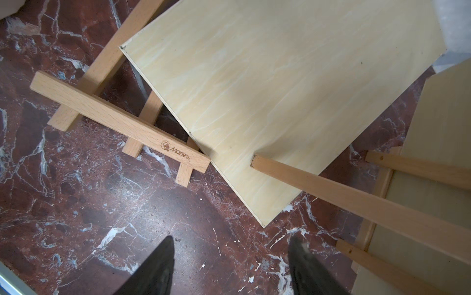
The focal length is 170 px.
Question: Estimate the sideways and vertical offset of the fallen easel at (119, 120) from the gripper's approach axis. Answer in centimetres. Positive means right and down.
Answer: -12.2, -3.3

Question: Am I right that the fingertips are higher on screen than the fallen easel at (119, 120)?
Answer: No

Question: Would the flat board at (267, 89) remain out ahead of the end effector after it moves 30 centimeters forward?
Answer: No

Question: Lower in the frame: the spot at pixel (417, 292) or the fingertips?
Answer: The spot at pixel (417, 292)

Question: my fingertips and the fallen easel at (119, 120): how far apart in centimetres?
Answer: 16.8

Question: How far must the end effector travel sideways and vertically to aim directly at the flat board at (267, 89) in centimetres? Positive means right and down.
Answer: 5.1, -5.3

